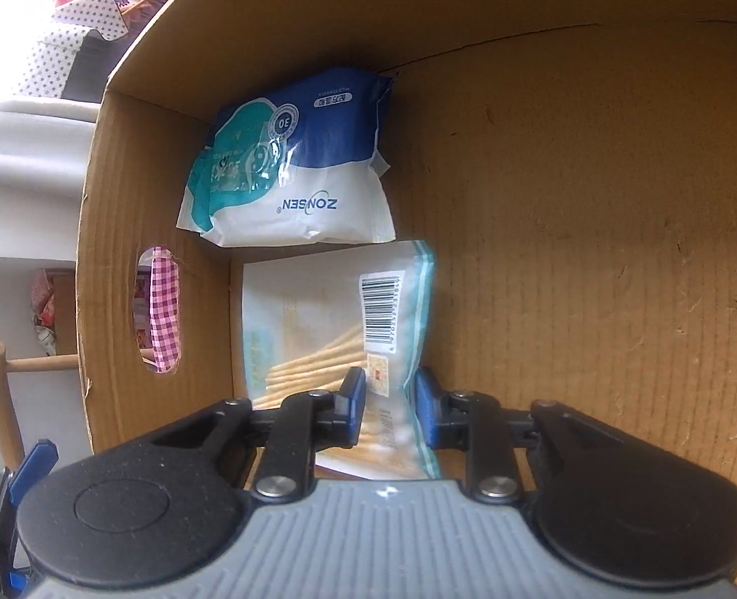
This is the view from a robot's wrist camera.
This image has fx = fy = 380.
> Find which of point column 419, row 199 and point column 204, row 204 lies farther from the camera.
Point column 204, row 204 is the more distant one.
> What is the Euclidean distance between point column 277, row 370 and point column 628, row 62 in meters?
About 0.219 m.
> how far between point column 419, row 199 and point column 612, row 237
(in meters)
Roughly 0.083 m in a straight line.
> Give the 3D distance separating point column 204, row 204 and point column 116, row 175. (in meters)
Roughly 0.059 m.
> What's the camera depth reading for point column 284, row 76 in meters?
Roughly 0.167 m.
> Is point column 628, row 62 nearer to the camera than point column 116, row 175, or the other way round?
Closer: point column 628, row 62
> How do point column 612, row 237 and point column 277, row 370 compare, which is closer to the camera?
Point column 612, row 237, it seems.
